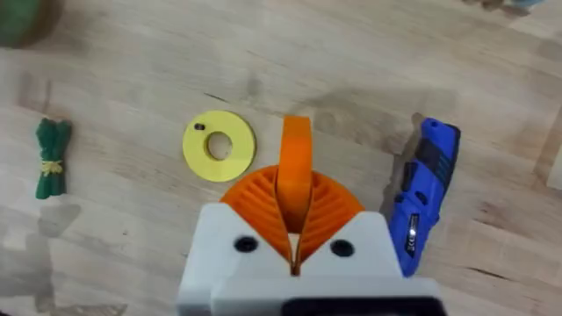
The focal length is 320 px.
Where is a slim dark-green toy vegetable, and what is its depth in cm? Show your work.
Pixel: (53, 158)
Edges: (53, 120), (53, 195)
Size in the image = 195 - 120 = 75 px
Physical size ~ 9.6 cm
Distance = focal length * physical size / size in the image = 320 * 9.6 / 75 = 41.0 cm
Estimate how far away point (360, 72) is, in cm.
39.9
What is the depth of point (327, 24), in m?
0.394
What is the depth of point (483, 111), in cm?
39.7
